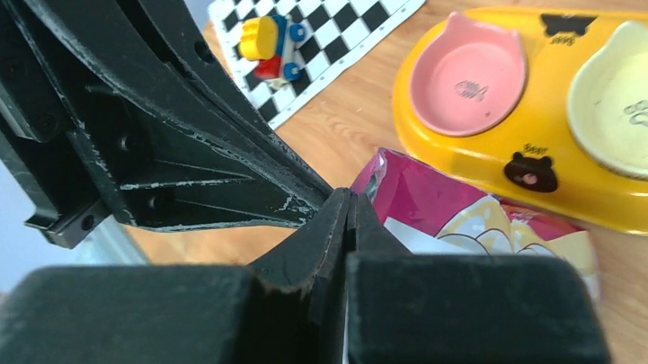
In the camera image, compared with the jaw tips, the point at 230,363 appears lower.
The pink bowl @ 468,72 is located 33.7 cm from the end effector's fingertips.
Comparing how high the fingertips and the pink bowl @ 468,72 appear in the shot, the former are lower.
